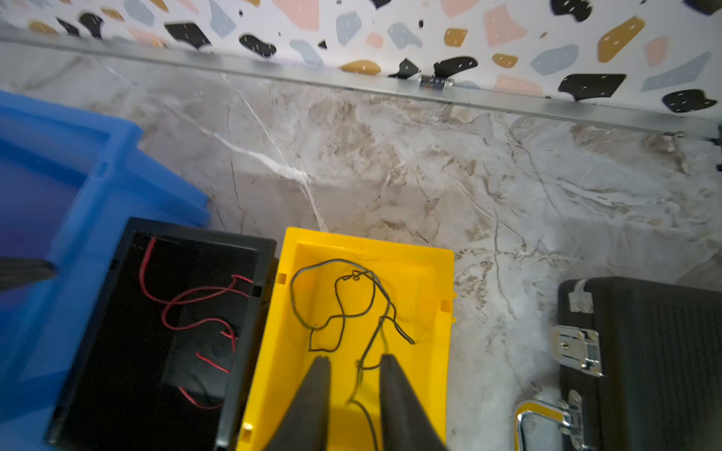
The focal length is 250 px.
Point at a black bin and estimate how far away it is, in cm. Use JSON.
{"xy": [124, 407], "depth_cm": 20.1}
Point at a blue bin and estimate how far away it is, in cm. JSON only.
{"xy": [56, 185], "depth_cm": 25.3}
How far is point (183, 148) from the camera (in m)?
0.300
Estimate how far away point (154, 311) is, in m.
0.217
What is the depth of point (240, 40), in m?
0.330
